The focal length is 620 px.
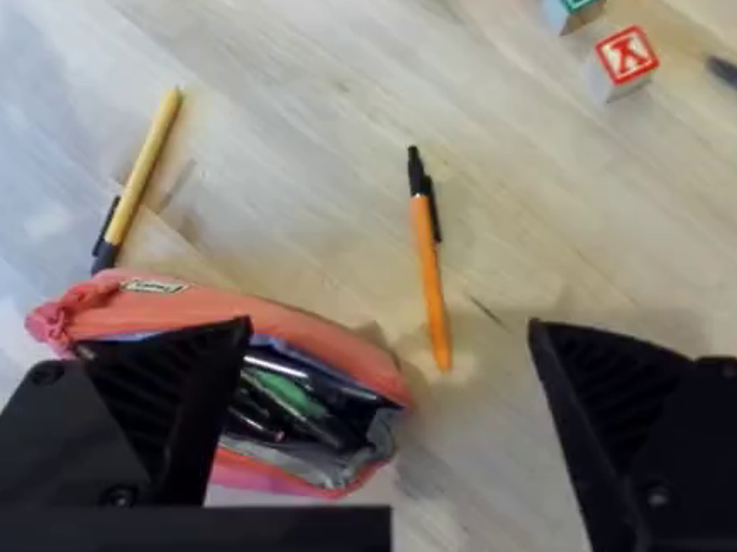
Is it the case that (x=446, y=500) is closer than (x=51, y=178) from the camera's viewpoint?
Yes

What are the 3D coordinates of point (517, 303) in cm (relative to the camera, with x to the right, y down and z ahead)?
(9.5, 1.8, 39.2)

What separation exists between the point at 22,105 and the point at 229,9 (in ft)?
0.531

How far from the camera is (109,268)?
0.422 m

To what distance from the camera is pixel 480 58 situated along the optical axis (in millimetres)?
408

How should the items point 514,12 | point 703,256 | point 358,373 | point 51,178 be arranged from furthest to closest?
point 51,178 → point 514,12 → point 703,256 → point 358,373

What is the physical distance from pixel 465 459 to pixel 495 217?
155 mm

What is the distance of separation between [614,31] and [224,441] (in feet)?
1.151

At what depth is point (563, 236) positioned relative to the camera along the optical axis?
0.391 meters

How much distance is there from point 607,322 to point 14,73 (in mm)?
441

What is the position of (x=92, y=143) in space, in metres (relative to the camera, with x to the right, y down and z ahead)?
(-0.192, -0.093, 0.436)

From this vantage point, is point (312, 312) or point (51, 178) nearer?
point (312, 312)

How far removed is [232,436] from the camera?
35.5 centimetres

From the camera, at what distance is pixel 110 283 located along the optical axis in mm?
361

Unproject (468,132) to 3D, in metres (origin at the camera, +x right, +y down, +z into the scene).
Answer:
(0.065, -0.094, 0.405)

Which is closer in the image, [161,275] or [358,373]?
[358,373]

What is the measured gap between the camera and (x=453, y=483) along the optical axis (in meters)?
0.387

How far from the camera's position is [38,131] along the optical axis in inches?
17.37

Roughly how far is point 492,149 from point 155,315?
0.230m

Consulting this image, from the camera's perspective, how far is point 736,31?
1.274ft

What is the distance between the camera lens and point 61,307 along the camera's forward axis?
330 mm

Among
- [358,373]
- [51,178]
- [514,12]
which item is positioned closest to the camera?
[358,373]

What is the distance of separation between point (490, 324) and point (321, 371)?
11.4cm
